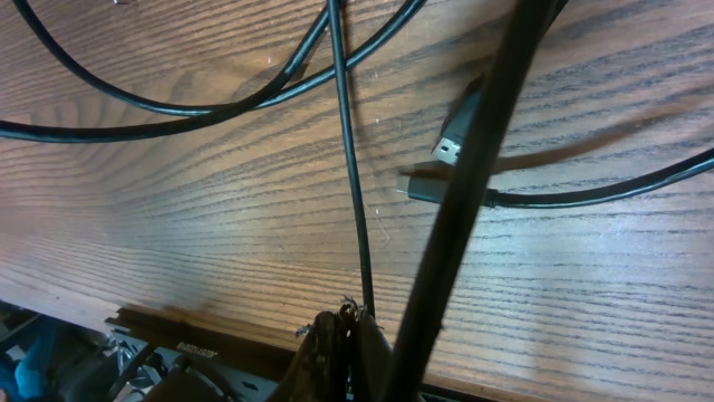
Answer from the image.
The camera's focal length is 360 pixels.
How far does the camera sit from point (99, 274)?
Approx. 363 mm
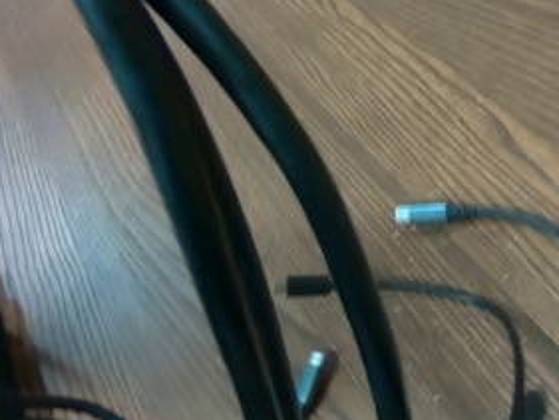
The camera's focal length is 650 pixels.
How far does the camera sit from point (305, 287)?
Approx. 384 mm
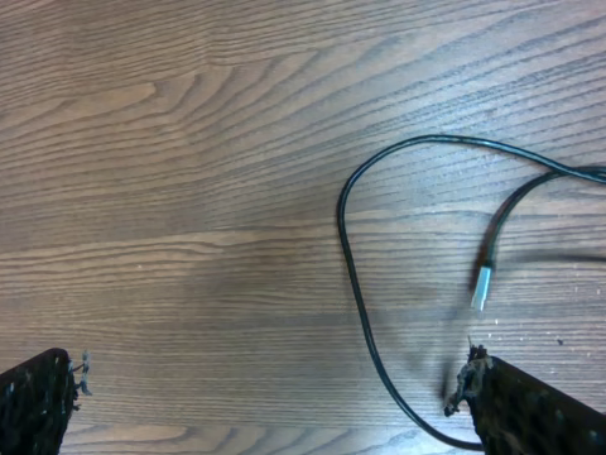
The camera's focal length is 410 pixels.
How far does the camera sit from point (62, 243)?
Approx. 342 mm
